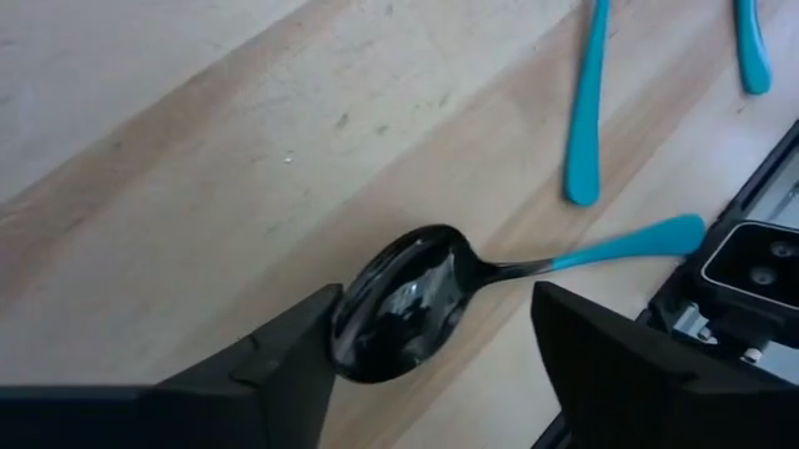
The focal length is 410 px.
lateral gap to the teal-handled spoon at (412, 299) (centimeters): left: 0.8
